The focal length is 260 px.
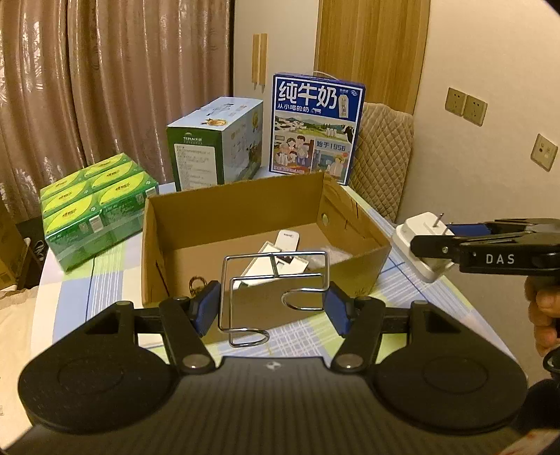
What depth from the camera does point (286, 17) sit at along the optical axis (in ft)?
2.170

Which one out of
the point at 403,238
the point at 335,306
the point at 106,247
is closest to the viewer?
the point at 335,306

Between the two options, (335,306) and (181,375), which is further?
(335,306)

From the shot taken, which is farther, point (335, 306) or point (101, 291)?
point (101, 291)

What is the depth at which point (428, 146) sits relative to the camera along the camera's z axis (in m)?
0.868

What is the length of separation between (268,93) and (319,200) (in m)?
0.622

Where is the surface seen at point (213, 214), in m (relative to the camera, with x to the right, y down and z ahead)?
(-0.108, -0.015, 0.463)

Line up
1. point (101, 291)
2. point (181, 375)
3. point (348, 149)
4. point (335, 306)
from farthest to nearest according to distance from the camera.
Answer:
point (348, 149)
point (101, 291)
point (335, 306)
point (181, 375)

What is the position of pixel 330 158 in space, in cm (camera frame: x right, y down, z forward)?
(15.1, -17.1, 66.5)

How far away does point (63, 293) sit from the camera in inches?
14.38

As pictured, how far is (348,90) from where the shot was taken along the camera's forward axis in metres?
0.542

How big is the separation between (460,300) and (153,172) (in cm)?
155.5

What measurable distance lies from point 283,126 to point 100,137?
1.091m

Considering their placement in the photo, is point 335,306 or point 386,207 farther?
point 386,207

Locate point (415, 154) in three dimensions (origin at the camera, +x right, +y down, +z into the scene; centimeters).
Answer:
(58.6, -28.4, 93.7)

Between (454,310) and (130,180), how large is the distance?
27.89 inches

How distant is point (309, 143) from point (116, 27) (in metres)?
1.209

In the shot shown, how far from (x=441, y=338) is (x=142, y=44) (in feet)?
4.851

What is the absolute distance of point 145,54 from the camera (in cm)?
99.8

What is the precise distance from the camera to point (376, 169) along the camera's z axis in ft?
2.840

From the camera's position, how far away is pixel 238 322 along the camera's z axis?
1.066 feet

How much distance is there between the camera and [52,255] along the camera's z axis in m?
0.425

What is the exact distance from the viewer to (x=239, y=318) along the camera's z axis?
31.8cm
